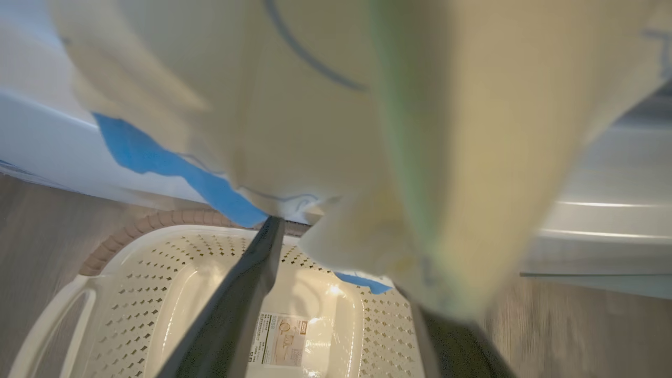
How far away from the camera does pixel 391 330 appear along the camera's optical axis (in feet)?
0.841

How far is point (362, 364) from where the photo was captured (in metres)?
0.277

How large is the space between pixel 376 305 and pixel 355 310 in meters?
0.039

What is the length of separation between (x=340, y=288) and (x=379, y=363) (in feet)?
0.334

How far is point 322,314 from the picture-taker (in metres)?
0.319

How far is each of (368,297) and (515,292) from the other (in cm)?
33.0

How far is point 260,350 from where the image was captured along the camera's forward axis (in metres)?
0.270

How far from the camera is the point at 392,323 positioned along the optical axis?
261 millimetres

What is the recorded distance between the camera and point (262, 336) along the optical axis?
277 mm

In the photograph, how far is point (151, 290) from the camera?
22.5 centimetres

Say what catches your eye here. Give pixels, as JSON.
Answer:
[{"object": "clothes", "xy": [325, 104]}]

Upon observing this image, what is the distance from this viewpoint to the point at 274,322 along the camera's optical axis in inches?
11.29

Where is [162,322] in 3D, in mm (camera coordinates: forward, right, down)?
(236, -163, 133)

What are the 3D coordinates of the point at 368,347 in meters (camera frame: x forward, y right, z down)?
(0.277, 0.036, 0.182)
